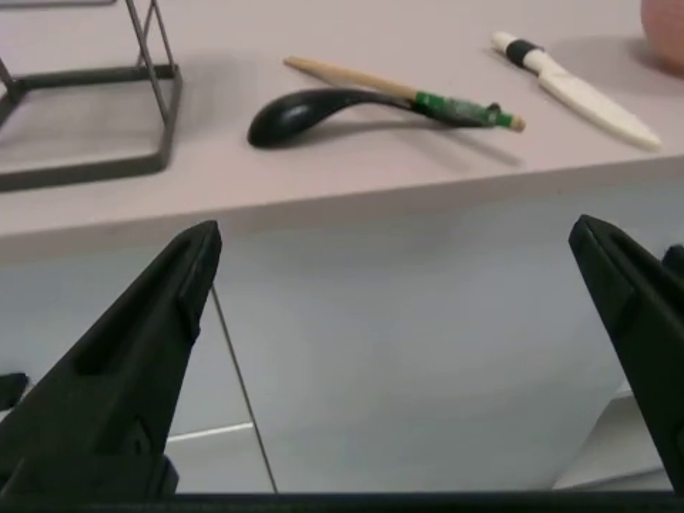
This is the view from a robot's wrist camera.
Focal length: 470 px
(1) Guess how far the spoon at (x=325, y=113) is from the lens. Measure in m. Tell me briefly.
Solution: Somewhere near 0.286m.
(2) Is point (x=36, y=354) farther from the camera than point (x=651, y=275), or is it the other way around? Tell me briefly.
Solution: Point (x=36, y=354).
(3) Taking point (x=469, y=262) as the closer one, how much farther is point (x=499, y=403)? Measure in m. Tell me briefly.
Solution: Roughly 0.147m.
